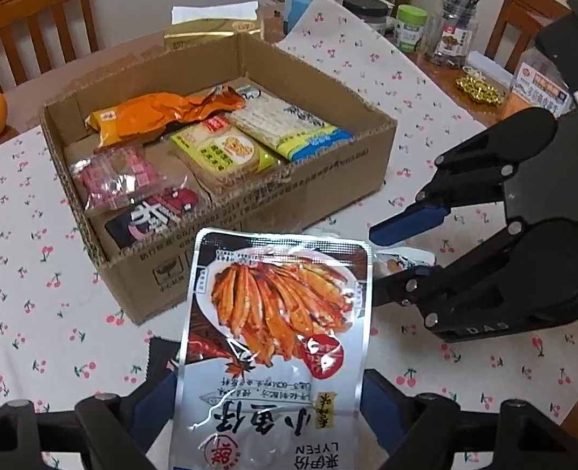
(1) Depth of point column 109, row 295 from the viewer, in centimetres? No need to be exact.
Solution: 29
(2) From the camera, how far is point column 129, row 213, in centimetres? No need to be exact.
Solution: 30
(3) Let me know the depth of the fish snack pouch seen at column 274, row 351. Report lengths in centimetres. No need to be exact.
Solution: 15
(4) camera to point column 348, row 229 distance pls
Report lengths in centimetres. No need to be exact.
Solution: 34
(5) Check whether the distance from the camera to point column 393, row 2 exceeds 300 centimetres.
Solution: No.
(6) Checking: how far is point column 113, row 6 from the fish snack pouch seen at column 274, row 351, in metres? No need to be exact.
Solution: 1.32
